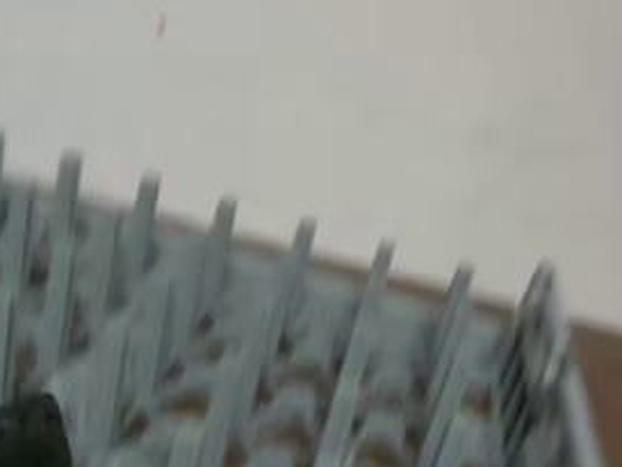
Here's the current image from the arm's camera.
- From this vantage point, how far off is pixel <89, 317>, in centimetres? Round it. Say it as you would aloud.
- Forty-eight centimetres.
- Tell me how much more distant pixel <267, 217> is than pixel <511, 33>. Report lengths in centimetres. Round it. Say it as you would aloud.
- Nine centimetres.
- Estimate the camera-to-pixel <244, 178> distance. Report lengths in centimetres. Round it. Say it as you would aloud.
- Sixty-five centimetres.
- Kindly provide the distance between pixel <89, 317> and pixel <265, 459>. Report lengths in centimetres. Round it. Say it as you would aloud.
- Fifteen centimetres.
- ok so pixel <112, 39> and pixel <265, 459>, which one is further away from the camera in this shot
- Pixel <112, 39>.
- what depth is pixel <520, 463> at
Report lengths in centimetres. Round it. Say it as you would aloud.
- Thirty-nine centimetres.
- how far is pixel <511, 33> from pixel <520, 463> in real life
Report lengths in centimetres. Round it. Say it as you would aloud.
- Thirty-four centimetres.
